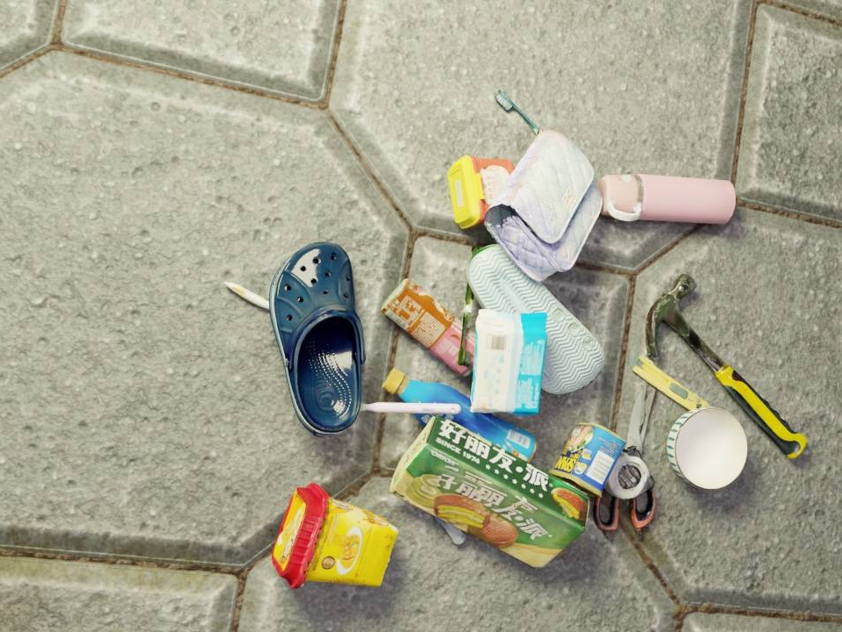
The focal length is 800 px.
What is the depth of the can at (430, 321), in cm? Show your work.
Opposite edges: (383, 302), (469, 372)
Real size across the line of sight ≈ 14.8 cm
Size in the image = √((469 − 383)² + (372 − 302)²) = 111 px
Depth = focal length × real size ÷ size in the image = 800 × 14.8 ÷ 111 = 106.7 cm
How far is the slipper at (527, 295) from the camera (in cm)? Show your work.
Opposite edges: (483, 247), (586, 386)
Real size across the line of sight ≈ 23.6 cm
Size in the image = √((586 − 483)² + (386 − 247)²) = 173 px
Depth = focal length × real size ÷ size in the image = 800 × 23.6 ÷ 173 = 109.1 cm
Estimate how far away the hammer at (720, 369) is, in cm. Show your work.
Opposite edges: (671, 287), (792, 458)
Real size across the line of sight ≈ 31.4 cm
Size in the image = √((792 − 671)² + (458 − 287)²) = 209 px
Depth = focal length × real size ÷ size in the image = 800 × 31.4 ÷ 209 = 120.2 cm
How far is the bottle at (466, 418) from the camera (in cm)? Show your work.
Opposite edges: (388, 374), (535, 446)
Real size across the line of sight ≈ 21.9 cm
Size in the image = √((535 − 388)² + (446 − 374)²) = 164 px
Depth = focal length × real size ÷ size in the image = 800 × 21.9 ÷ 164 = 106.8 cm
